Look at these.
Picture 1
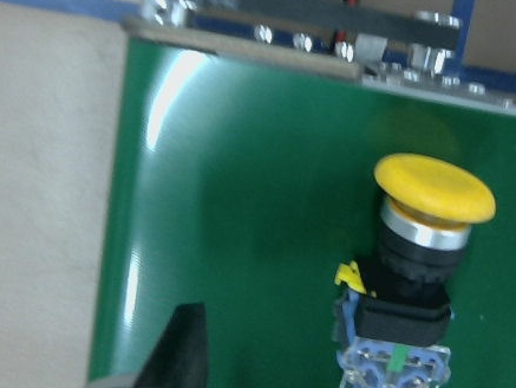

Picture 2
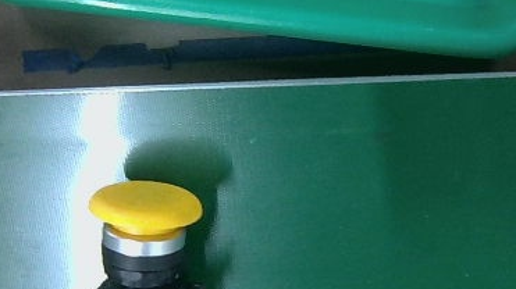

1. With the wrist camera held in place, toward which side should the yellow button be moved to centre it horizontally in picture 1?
left
